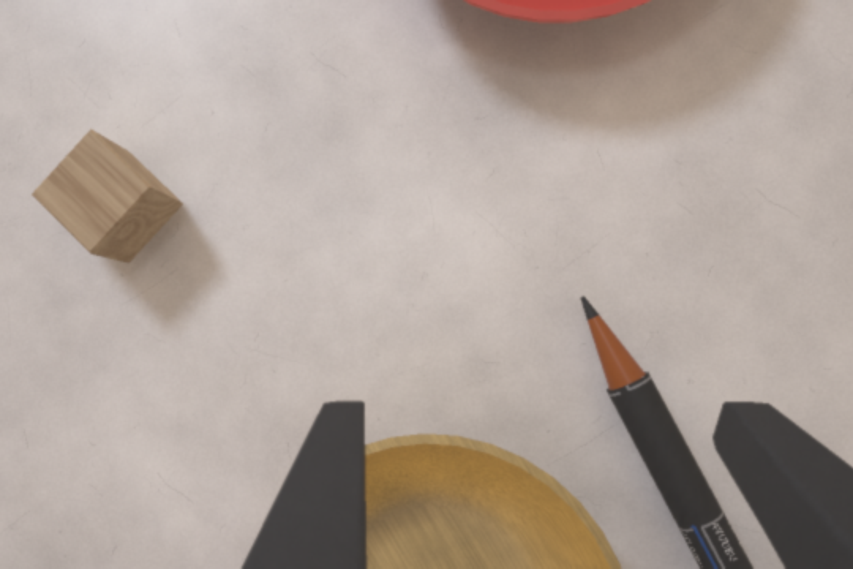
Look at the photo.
In the wrist camera view, aligning the jaws with the marker @ (665,452) takes a move of 7.0cm right and 8.9cm down.
The range from the camera to the marker @ (665,452) is 22.4cm.
Aiming the tool tip at point (384,547) without moving forward requires 1.7cm left and 12.9cm down.
